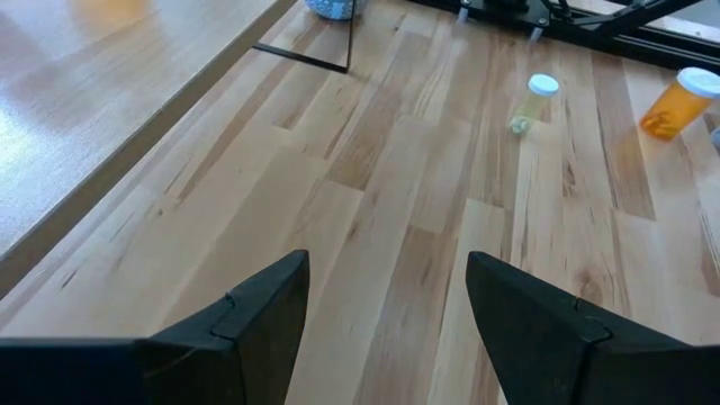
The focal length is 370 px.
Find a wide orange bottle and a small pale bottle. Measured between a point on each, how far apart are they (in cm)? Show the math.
Wide orange bottle: at (691, 93), depth ≈ 36.6 cm
Small pale bottle: at (543, 86), depth ≈ 33.9 cm
Difference in the image plane ≈ 16.3 cm
Depth difference = 36.6 - 33.9 = 2.7 cm
Total distance = √(difference in the image plane² + depth difference²) = √(16.3² + 2.7²) = 16.5 cm
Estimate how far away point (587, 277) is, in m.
0.291
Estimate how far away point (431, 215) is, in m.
0.312
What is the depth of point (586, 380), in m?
0.060
